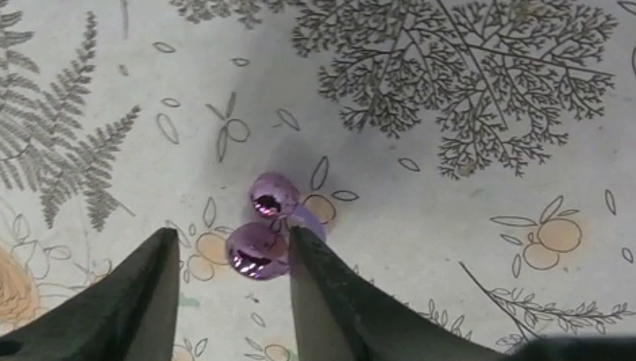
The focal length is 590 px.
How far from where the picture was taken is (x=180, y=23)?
0.15 m

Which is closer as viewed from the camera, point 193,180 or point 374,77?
point 374,77

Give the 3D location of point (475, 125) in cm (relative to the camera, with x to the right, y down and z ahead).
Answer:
(3.7, -1.3, 14.6)

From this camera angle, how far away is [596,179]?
14.7 centimetres

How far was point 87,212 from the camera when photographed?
183 mm

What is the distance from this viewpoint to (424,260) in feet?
0.55

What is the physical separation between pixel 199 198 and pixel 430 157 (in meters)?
0.07

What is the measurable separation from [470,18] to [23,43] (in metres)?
0.12

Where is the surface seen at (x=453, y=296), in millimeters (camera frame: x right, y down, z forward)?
(37, 32, 171)

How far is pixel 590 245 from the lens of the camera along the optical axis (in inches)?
6.12

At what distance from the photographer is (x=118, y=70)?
0.16m

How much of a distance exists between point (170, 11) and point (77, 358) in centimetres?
10.4

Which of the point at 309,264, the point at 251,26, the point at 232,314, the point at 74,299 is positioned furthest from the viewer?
the point at 232,314

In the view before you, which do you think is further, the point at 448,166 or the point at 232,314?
the point at 232,314

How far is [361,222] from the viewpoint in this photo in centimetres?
16.5

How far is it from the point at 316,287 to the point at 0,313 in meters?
0.17

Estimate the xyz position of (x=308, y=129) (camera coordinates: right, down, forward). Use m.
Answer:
(-0.003, -0.014, 0.155)

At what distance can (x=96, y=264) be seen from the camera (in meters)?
0.19

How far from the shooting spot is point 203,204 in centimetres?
17.2

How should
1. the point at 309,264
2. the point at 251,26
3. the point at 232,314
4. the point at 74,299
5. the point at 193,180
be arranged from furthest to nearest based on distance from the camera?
the point at 232,314, the point at 193,180, the point at 251,26, the point at 309,264, the point at 74,299

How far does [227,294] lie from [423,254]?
0.06 metres

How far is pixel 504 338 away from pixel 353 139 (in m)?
0.07

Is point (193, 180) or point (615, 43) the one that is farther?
point (193, 180)
